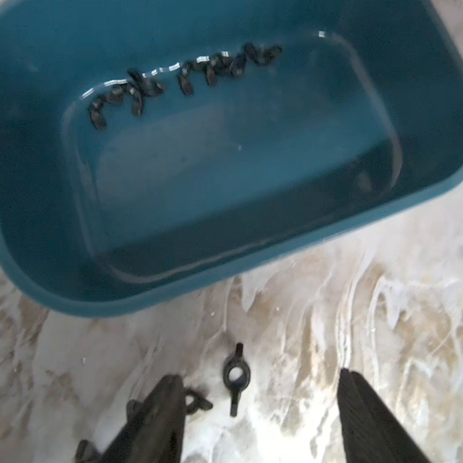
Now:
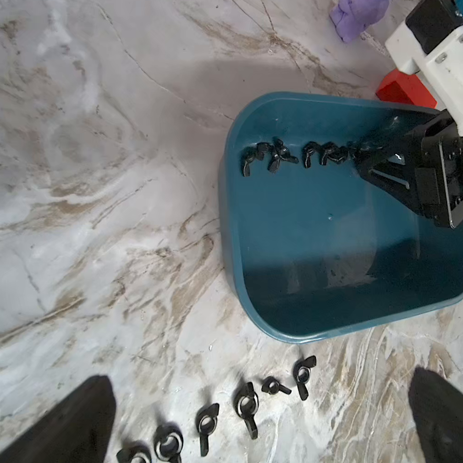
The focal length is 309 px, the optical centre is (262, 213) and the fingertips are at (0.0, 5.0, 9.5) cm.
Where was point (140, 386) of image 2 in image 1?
out of view
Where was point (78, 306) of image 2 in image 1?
out of view
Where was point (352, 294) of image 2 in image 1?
[288, 238]
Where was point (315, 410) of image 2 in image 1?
[275, 430]
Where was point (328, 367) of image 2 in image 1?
[285, 359]
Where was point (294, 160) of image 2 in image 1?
[161, 91]
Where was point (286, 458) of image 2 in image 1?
out of view
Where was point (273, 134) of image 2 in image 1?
[125, 66]
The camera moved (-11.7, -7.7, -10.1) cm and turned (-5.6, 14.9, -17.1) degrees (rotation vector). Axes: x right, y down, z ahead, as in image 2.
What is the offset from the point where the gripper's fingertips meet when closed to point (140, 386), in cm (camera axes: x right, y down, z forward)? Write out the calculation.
Match in image 1: out of view, so can't triangulate
Estimated depth ~ 22.3 cm
Right of the camera ~ -8.8 cm
Down from the camera ~ 11.6 cm
Offset = (right, down, depth) - fingertips = (-8.8, 11.6, 22.3) - (0.0, 5.0, 9.5) = (-8.8, 6.6, 12.8) cm
Would closing now pinch that exact spot? no
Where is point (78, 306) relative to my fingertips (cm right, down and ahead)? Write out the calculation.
Match in image 1: out of view, so can't triangulate
Estimated depth ~ 21.3 cm
Right of the camera ~ -12.7 cm
Down from the camera ~ 5.9 cm
Offset = (right, down, depth) - fingertips = (-12.7, 5.9, 21.3) - (0.0, 5.0, 9.5) = (-12.7, 0.9, 11.8) cm
Would closing now pinch that exact spot? no
